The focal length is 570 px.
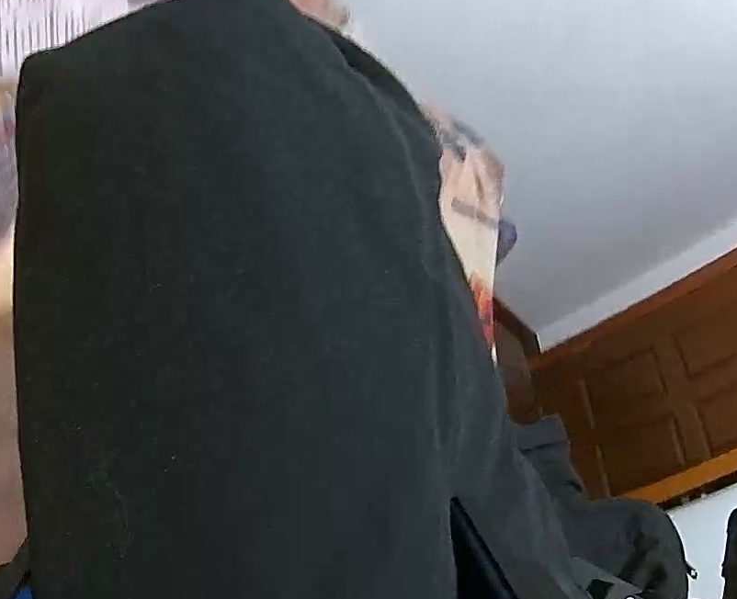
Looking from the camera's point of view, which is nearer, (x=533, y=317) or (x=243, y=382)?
(x=243, y=382)

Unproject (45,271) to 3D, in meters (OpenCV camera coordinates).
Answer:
(-0.059, -0.006, 0.092)

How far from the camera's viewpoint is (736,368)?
1780 millimetres

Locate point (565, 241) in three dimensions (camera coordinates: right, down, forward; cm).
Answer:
(75.2, -23.0, 204.4)

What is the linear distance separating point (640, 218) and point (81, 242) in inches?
85.93

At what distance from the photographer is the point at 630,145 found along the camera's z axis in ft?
5.534

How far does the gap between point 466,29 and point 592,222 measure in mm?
920

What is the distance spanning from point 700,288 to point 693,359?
31.8 cm

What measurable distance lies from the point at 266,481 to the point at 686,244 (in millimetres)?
2443

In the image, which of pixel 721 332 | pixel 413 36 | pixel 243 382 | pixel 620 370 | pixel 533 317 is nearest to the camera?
pixel 243 382

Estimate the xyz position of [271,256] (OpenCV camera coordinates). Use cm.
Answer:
(-1.7, -0.8, 10.1)

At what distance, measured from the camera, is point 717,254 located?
2.052m

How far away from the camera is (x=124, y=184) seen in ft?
0.326

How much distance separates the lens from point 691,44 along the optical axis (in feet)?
4.488

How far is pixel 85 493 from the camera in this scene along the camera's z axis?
0.254 ft

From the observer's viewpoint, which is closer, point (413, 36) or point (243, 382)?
point (243, 382)

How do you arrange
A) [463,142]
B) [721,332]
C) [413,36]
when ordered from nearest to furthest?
[463,142] → [413,36] → [721,332]

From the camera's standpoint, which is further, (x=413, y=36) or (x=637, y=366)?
(x=637, y=366)

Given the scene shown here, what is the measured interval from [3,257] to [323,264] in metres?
0.237

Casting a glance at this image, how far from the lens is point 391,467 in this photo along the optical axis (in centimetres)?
9.6

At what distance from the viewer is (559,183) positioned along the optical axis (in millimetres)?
1814

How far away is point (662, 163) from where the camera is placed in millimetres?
1744

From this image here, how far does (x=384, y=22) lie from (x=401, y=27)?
0.045 meters
